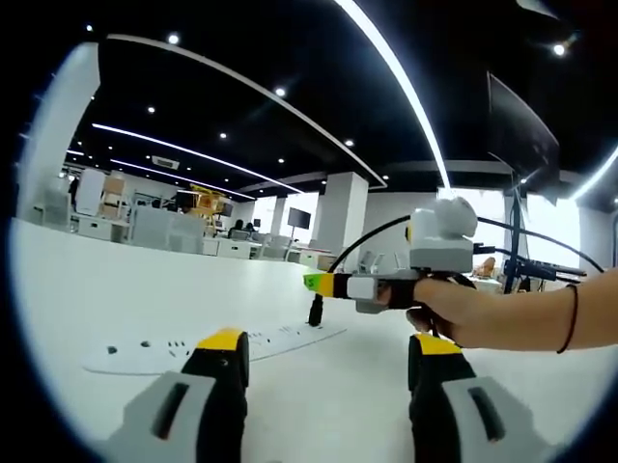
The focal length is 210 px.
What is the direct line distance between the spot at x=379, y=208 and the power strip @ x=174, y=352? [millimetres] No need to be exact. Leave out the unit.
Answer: 5464
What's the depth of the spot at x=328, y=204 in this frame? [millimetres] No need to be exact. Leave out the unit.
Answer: 4517
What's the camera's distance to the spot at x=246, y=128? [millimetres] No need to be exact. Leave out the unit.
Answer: 3337
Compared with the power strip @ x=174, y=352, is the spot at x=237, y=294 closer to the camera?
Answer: no
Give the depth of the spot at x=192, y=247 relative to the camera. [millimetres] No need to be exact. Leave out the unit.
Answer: 1011
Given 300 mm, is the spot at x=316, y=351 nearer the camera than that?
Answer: yes
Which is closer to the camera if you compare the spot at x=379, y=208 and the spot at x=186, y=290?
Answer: spot at x=186, y=290
